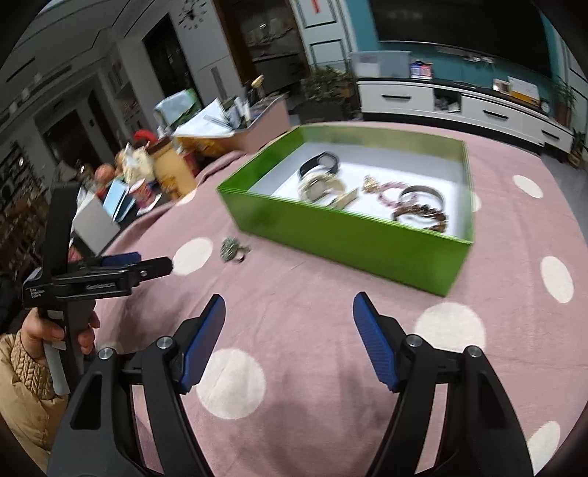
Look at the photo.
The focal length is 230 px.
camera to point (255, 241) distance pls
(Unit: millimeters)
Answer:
Approximately 292 mm
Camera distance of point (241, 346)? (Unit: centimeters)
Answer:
Approximately 19 cm
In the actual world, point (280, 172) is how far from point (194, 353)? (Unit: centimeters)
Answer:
Approximately 33 cm
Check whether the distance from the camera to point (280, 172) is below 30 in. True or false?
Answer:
True
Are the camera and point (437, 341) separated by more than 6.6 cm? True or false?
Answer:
True
